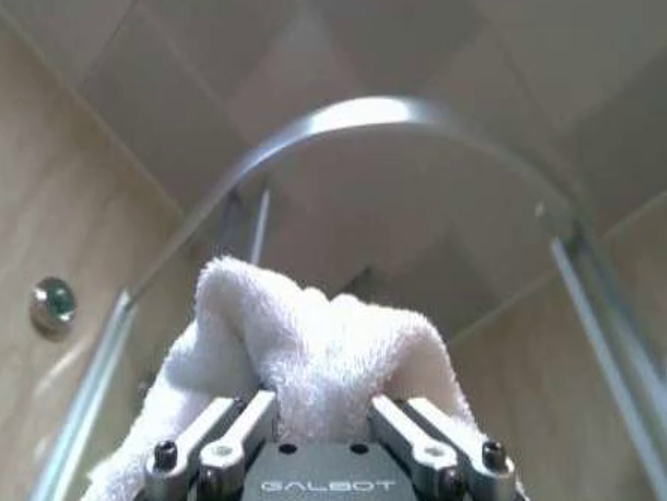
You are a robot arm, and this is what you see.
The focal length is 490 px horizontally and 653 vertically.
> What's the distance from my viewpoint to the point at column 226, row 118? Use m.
1.247 m
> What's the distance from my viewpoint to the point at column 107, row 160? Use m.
1.233 m
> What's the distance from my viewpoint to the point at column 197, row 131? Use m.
1.264 m
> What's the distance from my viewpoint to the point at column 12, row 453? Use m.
0.783 m
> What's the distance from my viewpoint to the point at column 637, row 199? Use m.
1.333 m
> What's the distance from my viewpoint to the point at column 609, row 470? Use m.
1.103 m
